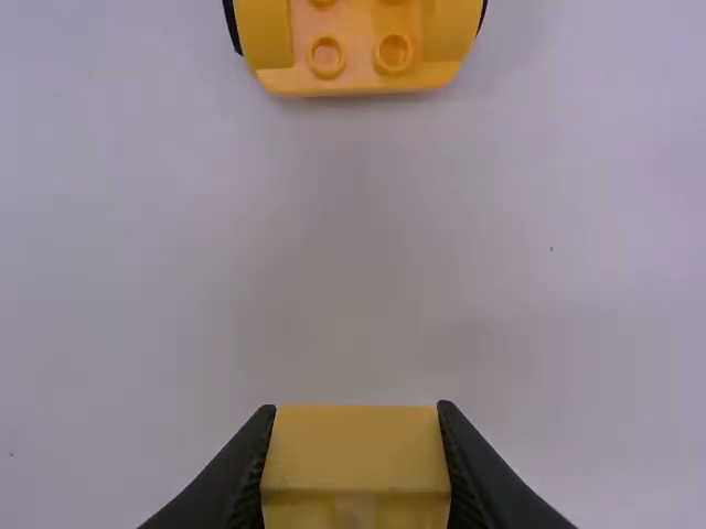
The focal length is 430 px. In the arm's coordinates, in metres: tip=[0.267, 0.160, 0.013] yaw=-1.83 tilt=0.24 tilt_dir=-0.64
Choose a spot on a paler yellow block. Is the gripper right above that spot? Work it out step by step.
Paler yellow block: pixel (346, 467)
Spot straight below the gripper: (357, 428)
Offset right in the picture ≈ -0.004 m
Offset up in the picture ≈ 0.008 m (measured in the arm's xy plane; from this camera angle, the point appears below the landing spot)
Picture right, in the arm's axes = (cos(yaw), sin(yaw)) = (cos(-1.83), sin(-1.83)) = (-0.256, -0.967)
Picture up, in the arm's axes = (-sin(yaw), cos(yaw)) = (0.967, -0.256)
Move = offset right × picture right + offset up × picture up = -0.004 × (-0.256, -0.967) + 0.008 × (0.967, -0.256) = (0.009, 0.002) m
Goal = tip + move = (0.267, 0.160) + (0.009, 0.002) = (0.276, 0.162) m
Length of the move = √(0.009² + 0.002²) = 0.009 m
Lined up (within 0.02 m)? 0.009 < 0.02, so yes
